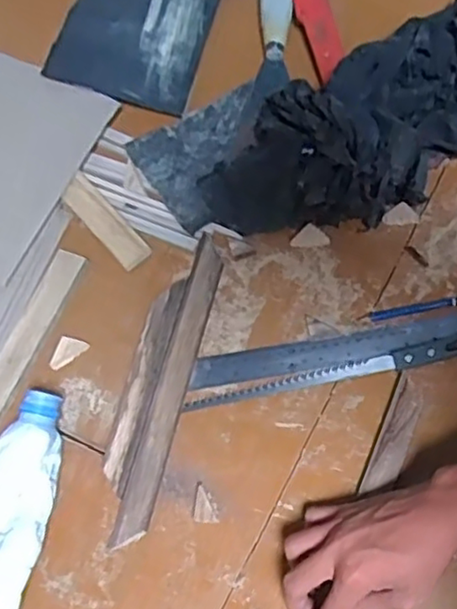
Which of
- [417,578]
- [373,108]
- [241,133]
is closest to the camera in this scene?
[417,578]

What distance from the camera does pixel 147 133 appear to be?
0.666m

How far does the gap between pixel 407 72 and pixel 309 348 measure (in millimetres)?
263

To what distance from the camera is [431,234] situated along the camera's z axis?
58.4 cm

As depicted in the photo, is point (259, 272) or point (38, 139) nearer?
point (259, 272)

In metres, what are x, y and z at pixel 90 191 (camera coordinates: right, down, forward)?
(-0.122, -0.094, 0.642)

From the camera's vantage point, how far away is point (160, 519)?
1.683 ft

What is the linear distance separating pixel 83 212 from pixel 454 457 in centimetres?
39.9

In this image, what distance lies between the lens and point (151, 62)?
69.8 cm

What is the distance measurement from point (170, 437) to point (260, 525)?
10.7cm

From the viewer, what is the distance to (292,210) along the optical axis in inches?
23.05

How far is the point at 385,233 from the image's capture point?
59.2 cm

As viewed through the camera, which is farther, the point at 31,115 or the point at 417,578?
the point at 31,115

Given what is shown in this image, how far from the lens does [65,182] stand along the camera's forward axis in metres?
0.650

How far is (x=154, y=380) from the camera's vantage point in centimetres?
55.8

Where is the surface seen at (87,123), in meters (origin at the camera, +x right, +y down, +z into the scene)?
(-0.127, -0.159, 0.675)

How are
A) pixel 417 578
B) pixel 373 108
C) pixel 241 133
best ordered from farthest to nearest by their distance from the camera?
1. pixel 241 133
2. pixel 373 108
3. pixel 417 578

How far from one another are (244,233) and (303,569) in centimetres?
30.8

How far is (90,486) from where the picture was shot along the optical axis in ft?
1.789

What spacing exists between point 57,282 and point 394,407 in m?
0.321

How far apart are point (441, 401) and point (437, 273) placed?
12.1 centimetres

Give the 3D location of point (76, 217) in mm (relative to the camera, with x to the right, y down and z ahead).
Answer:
(-134, -71, 635)
